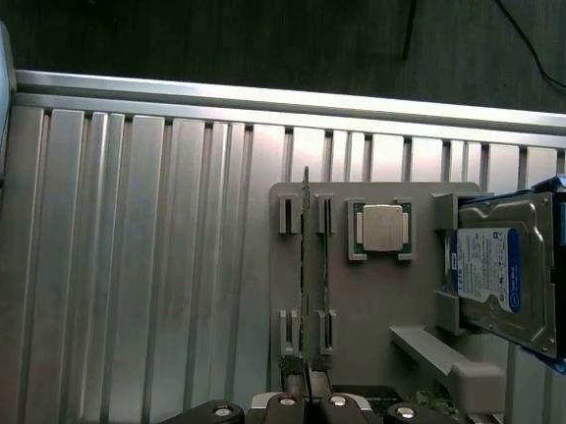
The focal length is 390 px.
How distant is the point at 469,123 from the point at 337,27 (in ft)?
3.31

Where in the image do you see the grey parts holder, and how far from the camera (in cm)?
[366,318], 36.9 cm

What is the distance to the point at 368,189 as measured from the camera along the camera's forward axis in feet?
1.24

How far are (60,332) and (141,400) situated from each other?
0.336 ft

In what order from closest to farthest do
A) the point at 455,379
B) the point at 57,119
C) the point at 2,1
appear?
1. the point at 455,379
2. the point at 57,119
3. the point at 2,1

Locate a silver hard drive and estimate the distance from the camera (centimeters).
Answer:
[493, 274], 28.7 centimeters

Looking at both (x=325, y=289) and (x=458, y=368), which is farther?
(x=325, y=289)

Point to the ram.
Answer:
[306, 279]

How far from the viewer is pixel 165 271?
1.229 feet

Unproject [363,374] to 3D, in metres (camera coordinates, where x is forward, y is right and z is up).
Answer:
(0.364, 0.077, -0.156)

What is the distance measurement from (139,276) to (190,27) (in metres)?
1.10

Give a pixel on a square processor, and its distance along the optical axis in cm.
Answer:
(381, 229), 36.1 cm

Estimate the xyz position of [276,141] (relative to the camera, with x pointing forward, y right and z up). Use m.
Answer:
(0.386, -0.006, 0.069)

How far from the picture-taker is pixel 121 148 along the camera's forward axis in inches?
15.06

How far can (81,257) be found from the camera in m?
0.37

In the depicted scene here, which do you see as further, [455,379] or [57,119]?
[57,119]

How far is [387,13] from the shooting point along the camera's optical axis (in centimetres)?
127.9

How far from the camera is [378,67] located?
1262 millimetres

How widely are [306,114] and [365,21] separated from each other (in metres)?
1.06

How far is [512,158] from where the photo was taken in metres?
0.39

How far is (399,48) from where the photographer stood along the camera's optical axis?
4.170 ft
